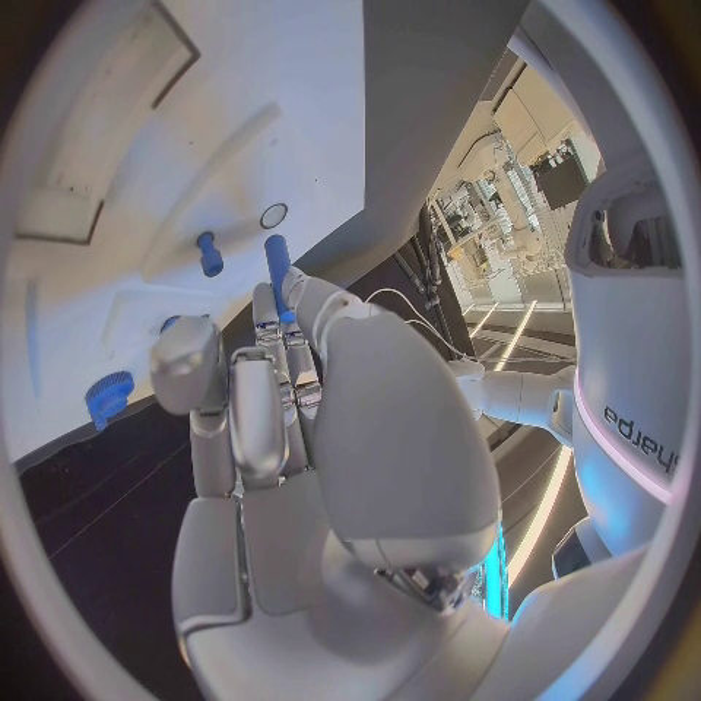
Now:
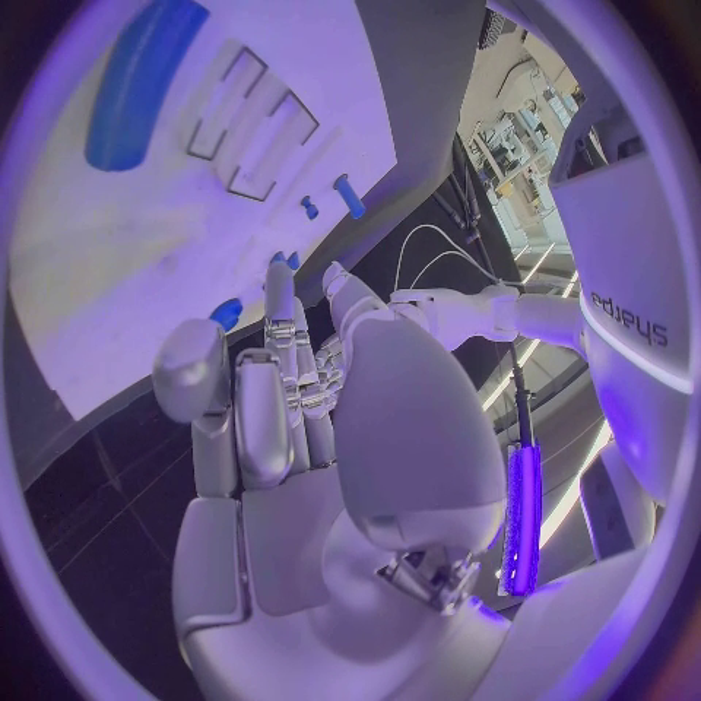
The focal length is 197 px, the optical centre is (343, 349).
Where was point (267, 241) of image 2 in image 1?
[147, 302]
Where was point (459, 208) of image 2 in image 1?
[419, 271]
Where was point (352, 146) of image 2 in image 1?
[298, 155]
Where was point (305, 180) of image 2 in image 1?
[201, 201]
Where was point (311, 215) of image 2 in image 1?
[211, 268]
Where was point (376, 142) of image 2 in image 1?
[339, 161]
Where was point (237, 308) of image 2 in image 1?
[123, 386]
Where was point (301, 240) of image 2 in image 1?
[213, 299]
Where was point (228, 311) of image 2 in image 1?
[110, 391]
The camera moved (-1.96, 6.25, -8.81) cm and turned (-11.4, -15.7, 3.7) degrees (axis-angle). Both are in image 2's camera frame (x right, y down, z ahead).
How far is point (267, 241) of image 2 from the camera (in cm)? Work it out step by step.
In image 1: (147, 302)
Lens distortion: too large to triangulate
Depth by eye ~ 21.5 cm
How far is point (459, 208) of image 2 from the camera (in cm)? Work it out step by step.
In image 1: (419, 271)
Lens distortion: too large to triangulate
Depth by eye ~ 59.6 cm
